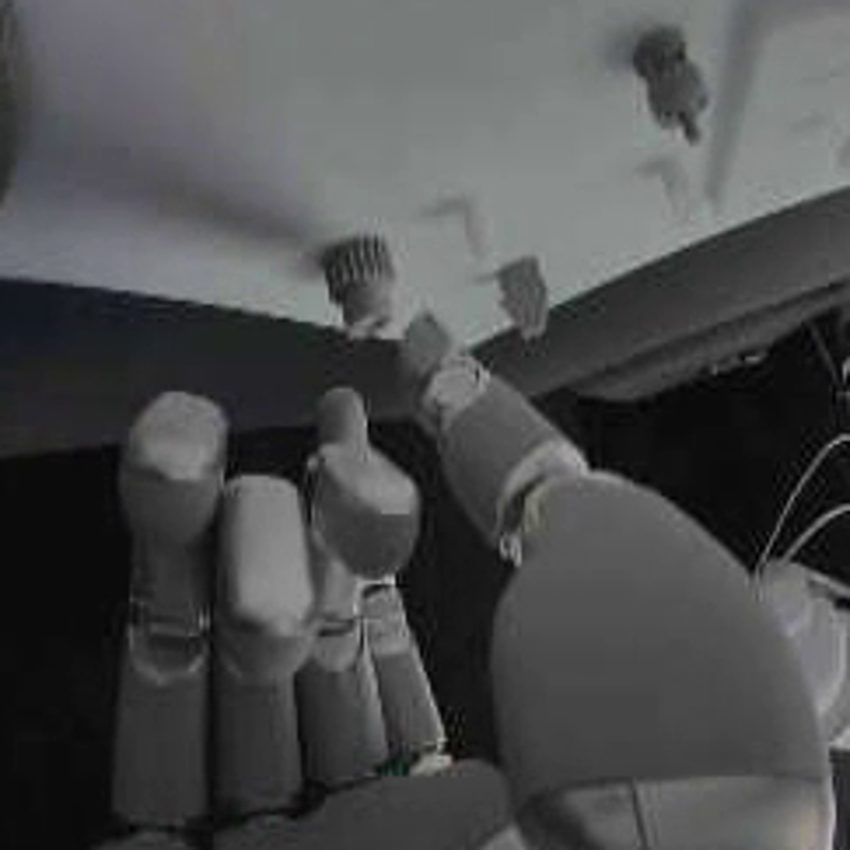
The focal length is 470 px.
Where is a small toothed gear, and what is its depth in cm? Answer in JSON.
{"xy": [358, 271], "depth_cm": 13.2}
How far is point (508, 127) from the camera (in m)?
0.106
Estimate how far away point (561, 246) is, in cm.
19.2
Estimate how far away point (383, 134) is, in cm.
9.5
